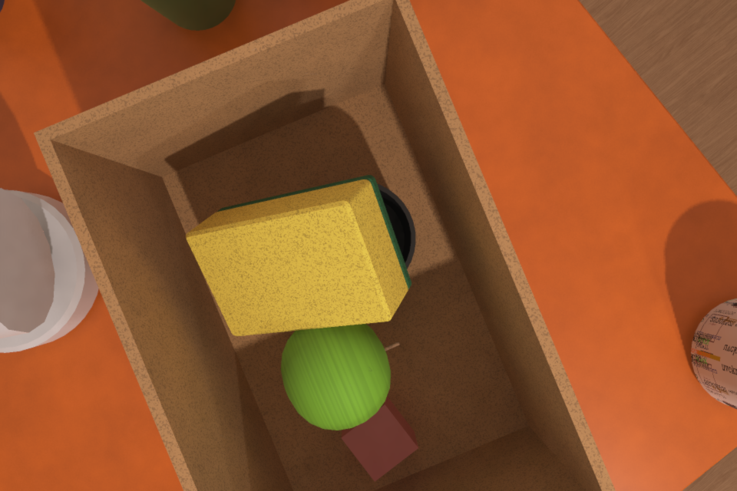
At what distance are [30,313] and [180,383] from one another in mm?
119

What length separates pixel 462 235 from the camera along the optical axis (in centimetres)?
41.0

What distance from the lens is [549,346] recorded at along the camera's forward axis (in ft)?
1.012

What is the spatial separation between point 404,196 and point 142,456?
0.288 m

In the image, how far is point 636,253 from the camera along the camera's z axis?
18.84 inches

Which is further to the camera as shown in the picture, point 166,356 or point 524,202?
point 524,202

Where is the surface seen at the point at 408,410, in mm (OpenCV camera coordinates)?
(31, 127, 475)

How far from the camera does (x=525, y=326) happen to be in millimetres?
327

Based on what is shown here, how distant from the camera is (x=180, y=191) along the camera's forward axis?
1.561 feet

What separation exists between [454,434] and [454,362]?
0.056 m

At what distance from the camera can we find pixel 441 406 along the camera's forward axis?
0.475m

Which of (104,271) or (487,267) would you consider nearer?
(104,271)

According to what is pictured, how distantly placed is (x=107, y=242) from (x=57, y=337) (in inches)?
7.16

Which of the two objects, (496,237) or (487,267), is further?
(487,267)

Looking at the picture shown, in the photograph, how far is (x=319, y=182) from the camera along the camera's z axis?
0.476 meters

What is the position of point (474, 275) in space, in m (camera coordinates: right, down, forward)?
(0.074, 0.021, 0.429)

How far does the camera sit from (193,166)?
0.476 meters
